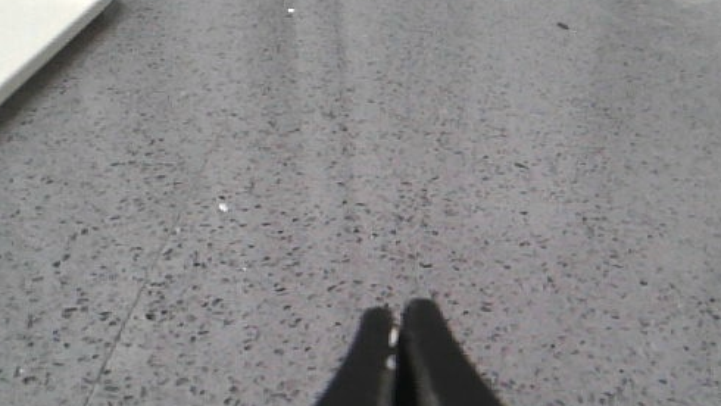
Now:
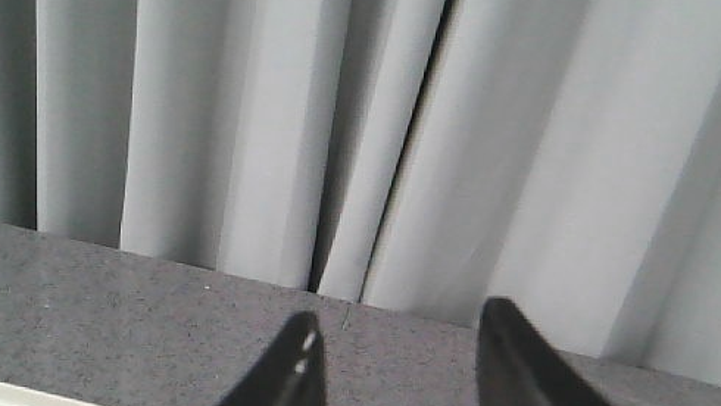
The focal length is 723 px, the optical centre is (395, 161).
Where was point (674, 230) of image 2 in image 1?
out of view
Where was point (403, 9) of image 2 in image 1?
out of view
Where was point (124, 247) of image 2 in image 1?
out of view
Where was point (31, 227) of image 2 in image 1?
out of view
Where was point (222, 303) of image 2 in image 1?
out of view
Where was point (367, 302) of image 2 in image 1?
out of view
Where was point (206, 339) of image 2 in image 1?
out of view
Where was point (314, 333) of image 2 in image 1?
on the gripper
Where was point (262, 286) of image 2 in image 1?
out of view
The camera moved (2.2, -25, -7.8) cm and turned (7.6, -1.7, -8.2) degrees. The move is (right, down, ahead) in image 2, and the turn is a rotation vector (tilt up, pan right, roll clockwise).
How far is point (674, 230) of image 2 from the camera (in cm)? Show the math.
Match in image 1: out of view, so can't triangulate
Estimated depth ~ 64.7 cm
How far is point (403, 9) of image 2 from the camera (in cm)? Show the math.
Match in image 1: out of view, so can't triangulate
Estimated depth ~ 58.1 cm
